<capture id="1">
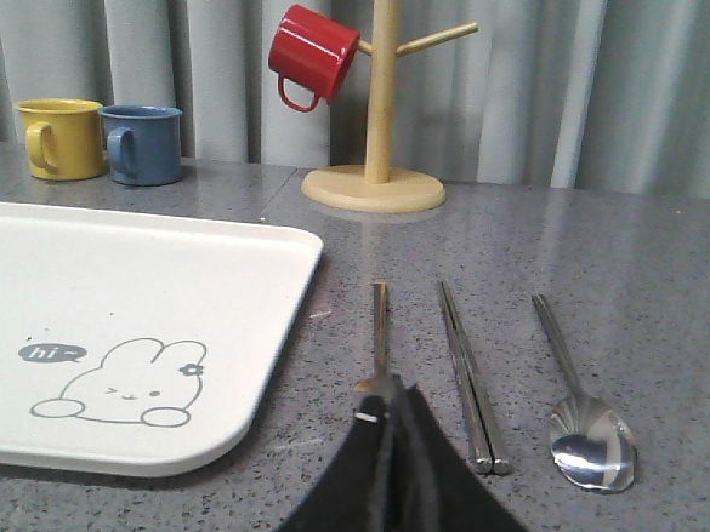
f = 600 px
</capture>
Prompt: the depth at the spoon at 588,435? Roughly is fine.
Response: In camera coordinates, the spoon at 588,435 has a depth of 27 cm.

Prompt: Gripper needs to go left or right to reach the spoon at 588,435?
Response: Relative to the gripper, the spoon at 588,435 is on the right.

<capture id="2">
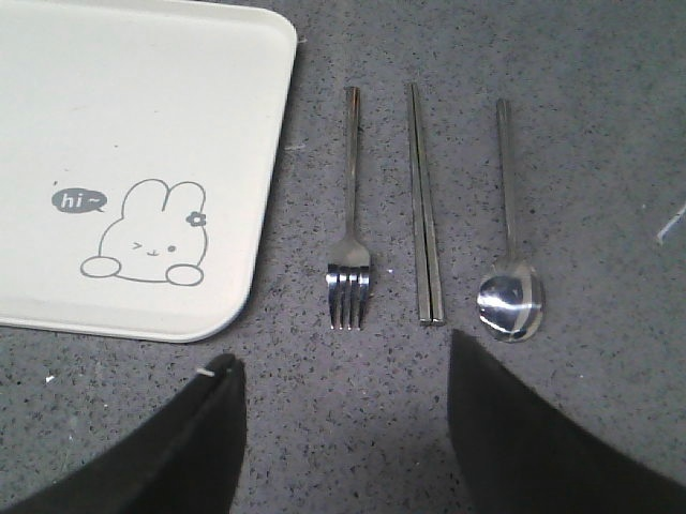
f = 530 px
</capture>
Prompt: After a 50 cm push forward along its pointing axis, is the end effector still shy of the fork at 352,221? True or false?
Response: false

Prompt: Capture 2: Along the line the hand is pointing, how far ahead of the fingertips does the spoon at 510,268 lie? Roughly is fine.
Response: Along the gripper's pointing direction, the spoon at 510,268 lies ahead of the fingertips by 19 cm.

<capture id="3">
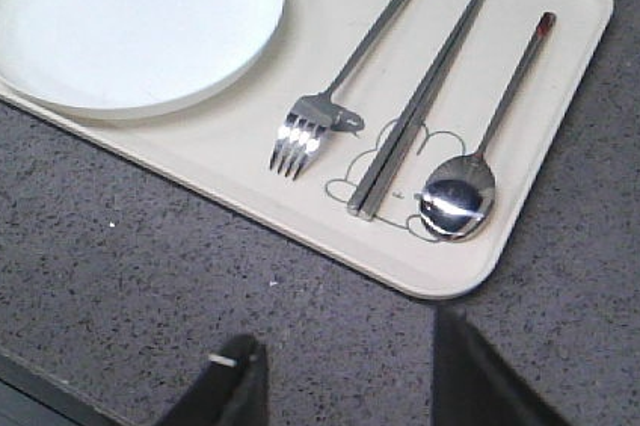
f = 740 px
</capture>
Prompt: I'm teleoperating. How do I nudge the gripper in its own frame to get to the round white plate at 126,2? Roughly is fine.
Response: Getting the fingertips onto the round white plate at 126,2 requires moving 14 cm left, 1 cm up and 37 cm forward.

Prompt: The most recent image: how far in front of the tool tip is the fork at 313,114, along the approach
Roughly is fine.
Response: Counting only the direction the gripper points, the fork at 313,114 is ahead of the jaw tips by 30 cm.

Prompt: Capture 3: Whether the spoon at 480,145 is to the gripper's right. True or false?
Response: true

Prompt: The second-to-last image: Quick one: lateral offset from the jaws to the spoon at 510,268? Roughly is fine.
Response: The arm's lateral step to align the jaws with the spoon at 510,268 is 10 cm right.

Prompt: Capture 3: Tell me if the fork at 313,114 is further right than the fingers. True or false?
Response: false

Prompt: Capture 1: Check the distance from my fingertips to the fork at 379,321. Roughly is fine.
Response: From the fingertips, the distance to the fork at 379,321 comes to 24 cm.

